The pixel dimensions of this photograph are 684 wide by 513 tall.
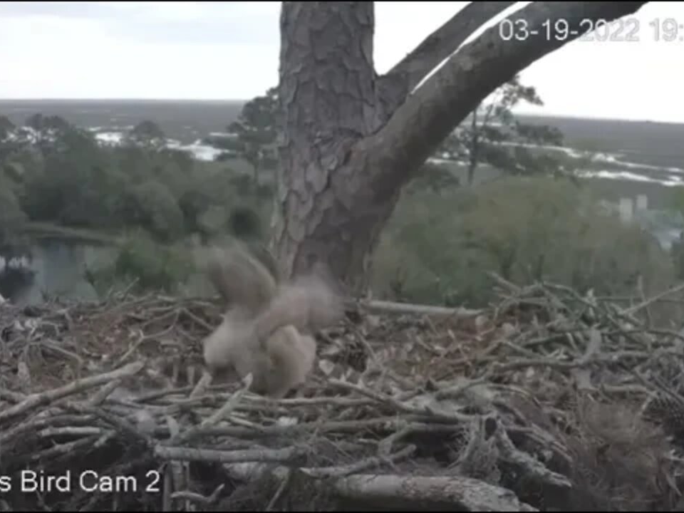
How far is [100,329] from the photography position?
60.3 inches

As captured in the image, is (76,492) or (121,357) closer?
(76,492)

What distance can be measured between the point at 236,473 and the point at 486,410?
1.01 ft

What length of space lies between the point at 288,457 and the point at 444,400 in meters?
0.28

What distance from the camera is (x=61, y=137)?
1.51 metres

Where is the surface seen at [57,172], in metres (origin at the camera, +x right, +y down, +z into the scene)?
(-0.45, -0.13, 1.56)

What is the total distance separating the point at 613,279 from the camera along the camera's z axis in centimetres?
175

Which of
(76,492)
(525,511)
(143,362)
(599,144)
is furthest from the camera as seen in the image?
(599,144)

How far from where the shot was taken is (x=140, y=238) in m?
1.56

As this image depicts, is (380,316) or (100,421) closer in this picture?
(100,421)

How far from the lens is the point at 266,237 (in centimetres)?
157

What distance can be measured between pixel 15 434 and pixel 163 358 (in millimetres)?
361

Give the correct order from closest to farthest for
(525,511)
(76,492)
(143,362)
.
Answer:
1. (525,511)
2. (76,492)
3. (143,362)

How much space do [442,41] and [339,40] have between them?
182mm

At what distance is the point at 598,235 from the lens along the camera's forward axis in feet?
5.54

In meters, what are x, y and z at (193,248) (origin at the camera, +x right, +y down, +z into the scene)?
(-0.21, -0.01, 1.40)

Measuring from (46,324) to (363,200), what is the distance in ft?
1.75

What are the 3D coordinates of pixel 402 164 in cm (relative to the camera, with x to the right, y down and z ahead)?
(8, -13, 139)

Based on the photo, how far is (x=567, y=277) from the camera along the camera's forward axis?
69.1 inches

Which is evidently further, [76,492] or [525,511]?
[76,492]

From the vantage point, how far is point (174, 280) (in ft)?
5.32

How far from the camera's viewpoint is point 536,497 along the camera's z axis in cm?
97

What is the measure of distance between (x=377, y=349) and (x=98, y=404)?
1.83 feet
